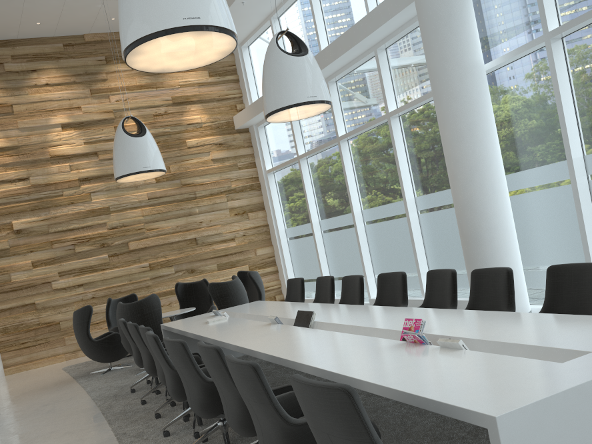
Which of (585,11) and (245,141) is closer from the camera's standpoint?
(585,11)

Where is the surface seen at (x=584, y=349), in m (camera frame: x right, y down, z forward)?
(1.39, 0.62, 2.85)

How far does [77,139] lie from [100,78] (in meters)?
1.43

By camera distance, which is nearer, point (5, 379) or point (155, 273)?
point (5, 379)

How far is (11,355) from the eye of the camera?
11613 mm

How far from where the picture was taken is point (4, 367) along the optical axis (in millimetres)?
11555

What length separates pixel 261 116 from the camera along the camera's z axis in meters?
13.0

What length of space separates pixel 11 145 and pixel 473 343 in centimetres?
1115

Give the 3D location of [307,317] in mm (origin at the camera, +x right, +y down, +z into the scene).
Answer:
(111, 912, 5593)

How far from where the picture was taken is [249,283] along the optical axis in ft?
35.8

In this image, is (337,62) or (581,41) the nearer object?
(581,41)

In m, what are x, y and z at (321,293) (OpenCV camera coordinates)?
(0.33, 0.95, 7.83)

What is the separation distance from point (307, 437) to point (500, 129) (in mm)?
5909

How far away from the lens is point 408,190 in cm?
956

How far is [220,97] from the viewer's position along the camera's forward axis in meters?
13.8

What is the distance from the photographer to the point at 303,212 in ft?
42.3

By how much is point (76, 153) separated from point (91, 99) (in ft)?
4.07

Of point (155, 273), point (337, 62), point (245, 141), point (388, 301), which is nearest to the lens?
point (388, 301)

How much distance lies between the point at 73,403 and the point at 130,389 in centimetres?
77

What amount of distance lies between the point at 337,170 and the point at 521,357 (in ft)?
27.9

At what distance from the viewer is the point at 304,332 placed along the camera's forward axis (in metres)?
5.01

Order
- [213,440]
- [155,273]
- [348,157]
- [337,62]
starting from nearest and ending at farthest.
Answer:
[213,440], [337,62], [348,157], [155,273]

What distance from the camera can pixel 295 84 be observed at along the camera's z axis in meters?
7.23
